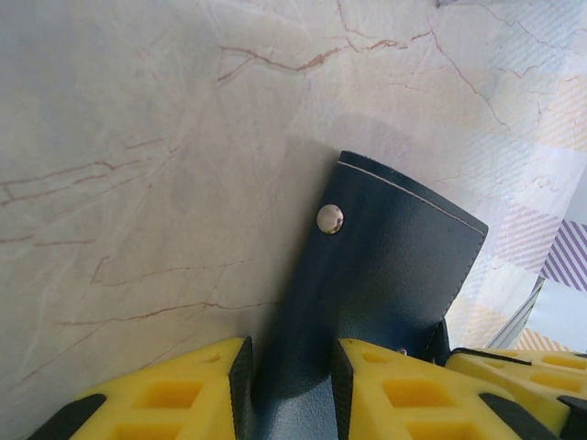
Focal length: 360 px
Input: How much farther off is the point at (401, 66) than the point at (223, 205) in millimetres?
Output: Approx. 24 mm
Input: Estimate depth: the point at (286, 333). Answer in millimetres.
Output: Approx. 86 mm
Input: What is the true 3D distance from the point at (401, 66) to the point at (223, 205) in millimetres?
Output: Approx. 63 mm
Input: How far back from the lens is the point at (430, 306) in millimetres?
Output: Approx. 115 mm
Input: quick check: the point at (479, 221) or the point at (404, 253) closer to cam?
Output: The point at (404, 253)
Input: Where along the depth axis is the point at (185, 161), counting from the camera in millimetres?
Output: Approx. 63 mm
